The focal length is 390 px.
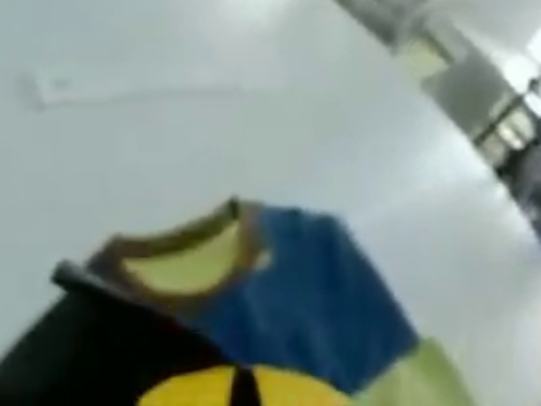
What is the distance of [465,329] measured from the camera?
395mm

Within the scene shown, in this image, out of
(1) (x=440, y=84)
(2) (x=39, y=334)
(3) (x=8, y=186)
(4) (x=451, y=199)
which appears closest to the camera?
(2) (x=39, y=334)

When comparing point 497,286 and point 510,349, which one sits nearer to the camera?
point 510,349

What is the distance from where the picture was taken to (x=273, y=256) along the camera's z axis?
324 mm

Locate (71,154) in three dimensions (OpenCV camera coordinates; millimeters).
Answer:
(-163, -40, 293)

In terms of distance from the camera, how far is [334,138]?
0.485 metres

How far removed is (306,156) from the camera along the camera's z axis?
434 mm

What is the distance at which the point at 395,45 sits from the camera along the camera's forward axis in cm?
197.9

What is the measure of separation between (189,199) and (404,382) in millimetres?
247

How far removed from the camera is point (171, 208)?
1.022ft

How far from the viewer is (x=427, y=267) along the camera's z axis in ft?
1.384

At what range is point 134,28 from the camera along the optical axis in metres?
0.436

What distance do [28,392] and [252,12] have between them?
24.64 inches

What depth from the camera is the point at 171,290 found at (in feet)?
0.860

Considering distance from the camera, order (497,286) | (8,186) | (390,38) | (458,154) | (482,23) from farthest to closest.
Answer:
(482,23) → (390,38) → (458,154) → (497,286) → (8,186)

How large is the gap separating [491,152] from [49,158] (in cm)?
267.6

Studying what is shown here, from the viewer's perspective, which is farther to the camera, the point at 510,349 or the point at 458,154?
the point at 458,154

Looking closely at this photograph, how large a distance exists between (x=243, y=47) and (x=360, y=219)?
290mm

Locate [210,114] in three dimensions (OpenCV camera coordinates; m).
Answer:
(-0.062, -0.093, 0.403)

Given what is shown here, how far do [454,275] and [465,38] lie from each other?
6.780 feet

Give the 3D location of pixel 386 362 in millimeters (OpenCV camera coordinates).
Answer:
(102, 136, 311)

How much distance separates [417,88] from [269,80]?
41.1 cm

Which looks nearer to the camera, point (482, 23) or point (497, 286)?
point (497, 286)
